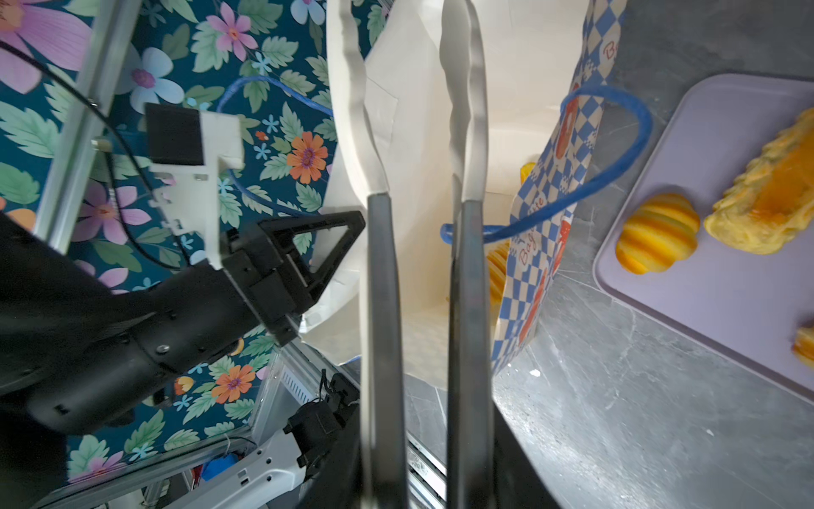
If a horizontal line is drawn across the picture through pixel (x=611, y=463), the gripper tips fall above it.
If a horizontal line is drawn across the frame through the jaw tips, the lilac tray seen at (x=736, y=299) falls above it.
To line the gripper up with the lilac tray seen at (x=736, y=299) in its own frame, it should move 33.5 cm to the right and 9.8 cm down.
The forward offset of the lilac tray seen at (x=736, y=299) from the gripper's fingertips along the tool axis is 18.2 cm.
